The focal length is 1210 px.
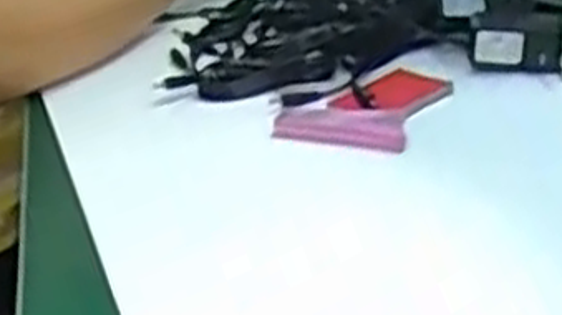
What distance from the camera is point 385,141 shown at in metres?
0.703

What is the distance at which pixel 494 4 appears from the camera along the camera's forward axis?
802 mm

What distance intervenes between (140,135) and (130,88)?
0.041m

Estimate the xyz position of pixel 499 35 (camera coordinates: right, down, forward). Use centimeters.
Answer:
(14.2, -7.9, 77.5)

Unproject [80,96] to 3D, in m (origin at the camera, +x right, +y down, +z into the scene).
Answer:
(-0.130, -0.039, 0.793)

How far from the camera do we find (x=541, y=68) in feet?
2.529

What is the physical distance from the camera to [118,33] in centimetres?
89.7

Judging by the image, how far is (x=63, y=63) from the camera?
0.915 metres

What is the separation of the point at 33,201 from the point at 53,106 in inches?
6.69

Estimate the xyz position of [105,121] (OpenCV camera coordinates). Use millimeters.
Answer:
(-115, -23, 799)

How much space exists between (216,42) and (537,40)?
0.734 feet

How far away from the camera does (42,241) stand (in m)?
0.594

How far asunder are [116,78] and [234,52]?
0.085 m

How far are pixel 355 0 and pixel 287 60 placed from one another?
89 millimetres

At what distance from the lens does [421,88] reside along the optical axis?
31.25 inches

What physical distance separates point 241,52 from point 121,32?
11.4 centimetres

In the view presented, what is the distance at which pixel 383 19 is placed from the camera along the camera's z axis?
83.0 centimetres

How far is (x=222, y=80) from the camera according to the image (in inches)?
30.92
